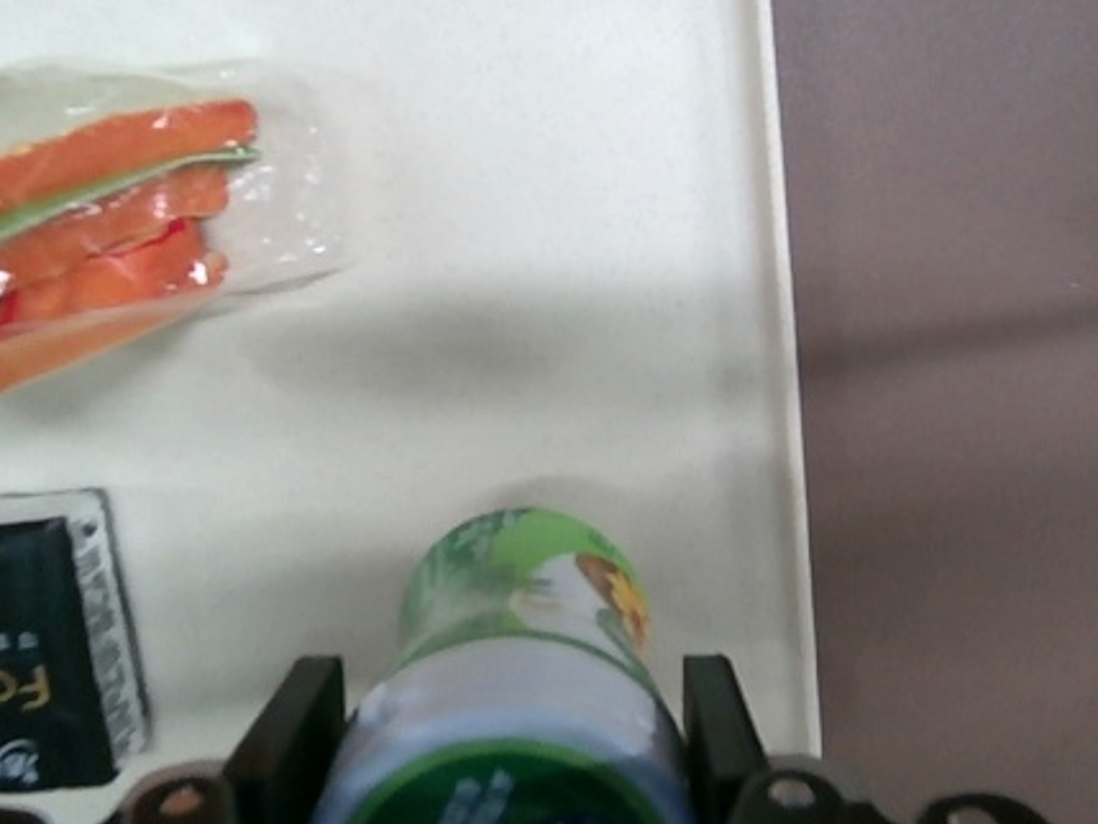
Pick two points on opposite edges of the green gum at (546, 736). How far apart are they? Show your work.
Actual size: about 4.4 cm
Opposite edges: (346, 736), (679, 736)
Apparent size = 679 - 346 = 333 px
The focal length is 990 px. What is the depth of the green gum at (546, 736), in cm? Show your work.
Distance = focal length * actual size / apparent size = 990 * 4.4 / 333 = 13.1 cm
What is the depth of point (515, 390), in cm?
25.1
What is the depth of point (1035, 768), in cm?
27.1
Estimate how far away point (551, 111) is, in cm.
23.8
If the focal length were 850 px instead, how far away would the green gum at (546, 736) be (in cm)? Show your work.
Distance = focal length * actual size / apparent size = 850 * 4.4 / 333 = 11.2 cm
